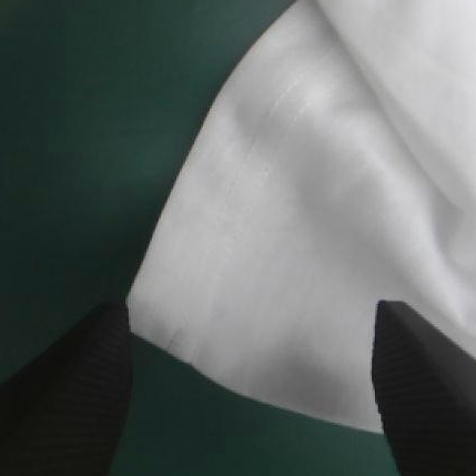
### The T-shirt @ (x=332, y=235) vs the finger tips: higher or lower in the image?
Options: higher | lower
higher

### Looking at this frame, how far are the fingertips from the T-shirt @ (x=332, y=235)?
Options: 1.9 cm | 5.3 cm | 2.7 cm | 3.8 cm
3.8 cm

